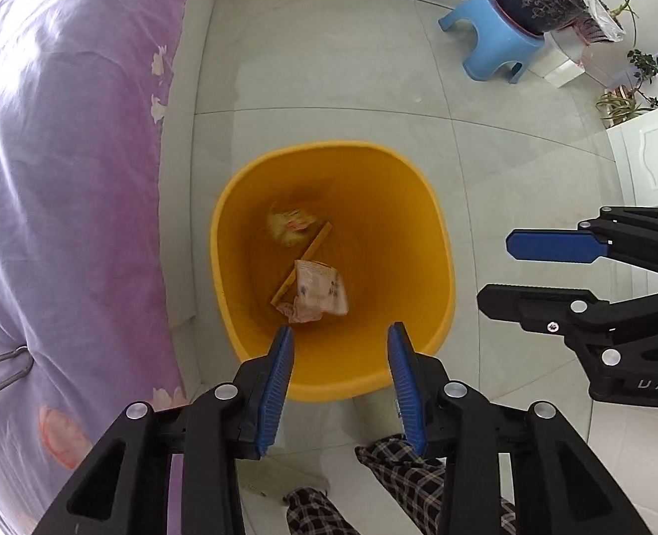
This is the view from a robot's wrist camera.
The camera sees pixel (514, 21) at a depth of 51.2cm.
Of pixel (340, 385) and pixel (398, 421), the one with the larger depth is pixel (398, 421).
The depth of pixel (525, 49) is 56.7cm.
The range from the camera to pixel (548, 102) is 81.6cm.
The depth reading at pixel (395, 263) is 38.0cm.
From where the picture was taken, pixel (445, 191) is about 69.7cm away.
